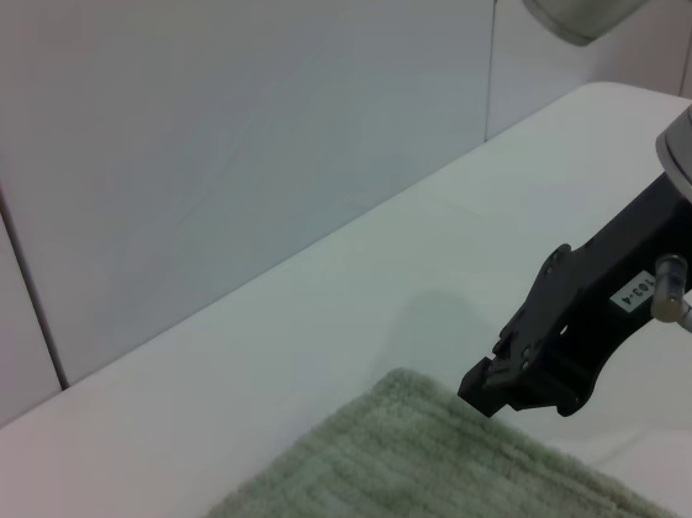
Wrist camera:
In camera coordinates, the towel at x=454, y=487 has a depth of 13 in.
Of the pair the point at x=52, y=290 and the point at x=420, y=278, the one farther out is the point at x=420, y=278.
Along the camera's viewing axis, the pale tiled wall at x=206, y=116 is 16 in out.
